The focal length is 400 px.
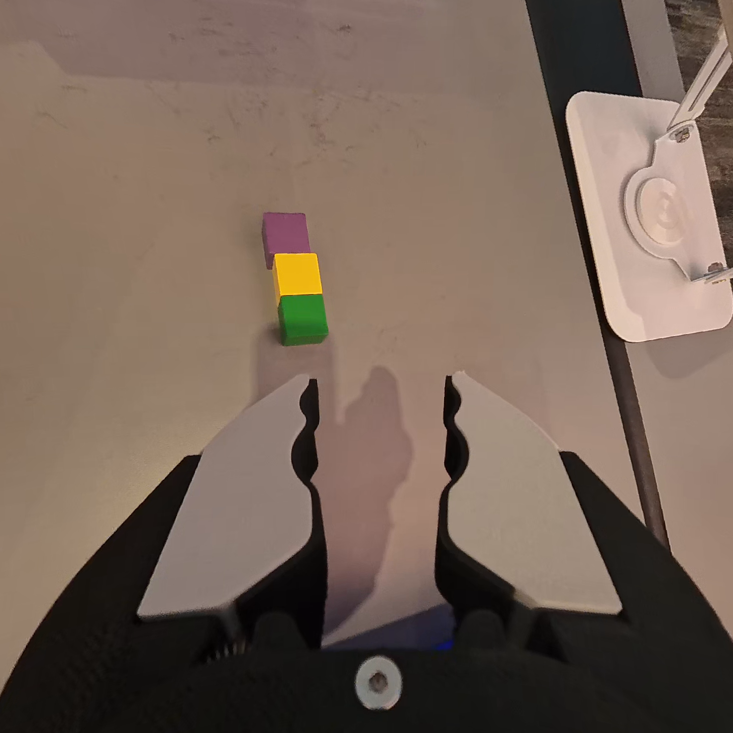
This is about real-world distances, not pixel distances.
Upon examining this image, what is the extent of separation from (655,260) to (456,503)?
39.9 cm

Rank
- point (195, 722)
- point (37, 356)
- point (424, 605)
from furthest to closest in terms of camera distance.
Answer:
point (424, 605) → point (37, 356) → point (195, 722)

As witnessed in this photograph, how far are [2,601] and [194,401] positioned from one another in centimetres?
13.2

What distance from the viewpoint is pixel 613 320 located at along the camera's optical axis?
1.116 feet

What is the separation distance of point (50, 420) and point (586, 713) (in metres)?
0.26

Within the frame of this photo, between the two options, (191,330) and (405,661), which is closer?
(405,661)

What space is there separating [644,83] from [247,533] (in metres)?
0.53

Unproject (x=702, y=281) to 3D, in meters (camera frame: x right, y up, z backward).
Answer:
(0.320, 0.078, -0.375)

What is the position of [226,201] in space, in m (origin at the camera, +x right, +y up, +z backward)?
(-0.086, 0.102, -0.270)

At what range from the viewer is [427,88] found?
32.9 centimetres

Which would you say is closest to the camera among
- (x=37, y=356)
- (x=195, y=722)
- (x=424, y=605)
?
(x=195, y=722)

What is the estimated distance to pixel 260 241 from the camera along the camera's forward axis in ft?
0.89

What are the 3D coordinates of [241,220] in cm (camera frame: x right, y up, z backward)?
(-7.7, 9.0, -27.1)

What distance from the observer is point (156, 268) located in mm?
251

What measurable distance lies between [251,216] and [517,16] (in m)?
0.30

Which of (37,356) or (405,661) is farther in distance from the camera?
(37,356)

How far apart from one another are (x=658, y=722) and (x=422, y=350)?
0.825 feet

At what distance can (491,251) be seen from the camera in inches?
12.62

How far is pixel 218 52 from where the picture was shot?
0.938ft

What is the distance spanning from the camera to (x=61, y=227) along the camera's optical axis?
24.1cm

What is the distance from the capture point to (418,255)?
0.991 feet

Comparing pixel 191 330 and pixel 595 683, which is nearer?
pixel 595 683

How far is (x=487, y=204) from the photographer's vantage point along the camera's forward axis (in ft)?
1.07
